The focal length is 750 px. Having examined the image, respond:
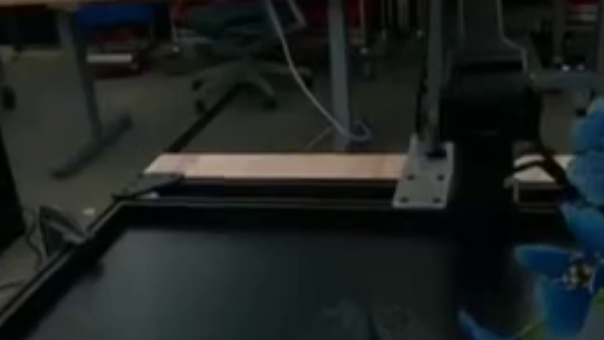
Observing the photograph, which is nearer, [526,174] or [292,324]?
[292,324]

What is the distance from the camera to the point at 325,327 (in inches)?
3.74

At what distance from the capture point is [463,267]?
0.632m

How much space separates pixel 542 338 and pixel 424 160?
0.298 meters

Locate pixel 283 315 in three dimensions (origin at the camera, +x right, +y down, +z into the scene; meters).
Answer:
(-0.015, 0.116, 0.591)

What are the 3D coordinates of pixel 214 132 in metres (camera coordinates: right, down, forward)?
(-0.406, -0.166, 3.492)

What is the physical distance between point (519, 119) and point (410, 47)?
3.375m

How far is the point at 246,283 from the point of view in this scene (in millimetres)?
643

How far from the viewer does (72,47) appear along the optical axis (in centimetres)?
339.8

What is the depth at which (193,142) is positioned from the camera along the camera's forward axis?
344.7cm

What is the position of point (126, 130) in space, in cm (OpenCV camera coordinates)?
(-86.5, -18.8, 371.1)

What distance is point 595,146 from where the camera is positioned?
202 mm

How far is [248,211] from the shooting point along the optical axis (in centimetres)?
75.5

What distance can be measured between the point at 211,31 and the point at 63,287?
3171 mm

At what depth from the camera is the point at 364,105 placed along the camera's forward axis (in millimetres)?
3584

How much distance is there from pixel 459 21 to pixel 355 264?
228 mm

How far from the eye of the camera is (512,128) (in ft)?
2.148

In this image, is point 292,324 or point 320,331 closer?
point 320,331

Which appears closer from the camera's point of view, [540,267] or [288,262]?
[540,267]

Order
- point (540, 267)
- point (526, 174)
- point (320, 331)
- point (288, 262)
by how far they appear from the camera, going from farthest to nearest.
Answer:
1. point (526, 174)
2. point (288, 262)
3. point (540, 267)
4. point (320, 331)

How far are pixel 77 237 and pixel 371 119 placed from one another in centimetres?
273.8

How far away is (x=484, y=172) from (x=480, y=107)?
0.219ft

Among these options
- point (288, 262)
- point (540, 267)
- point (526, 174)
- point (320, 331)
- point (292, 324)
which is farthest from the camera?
point (526, 174)
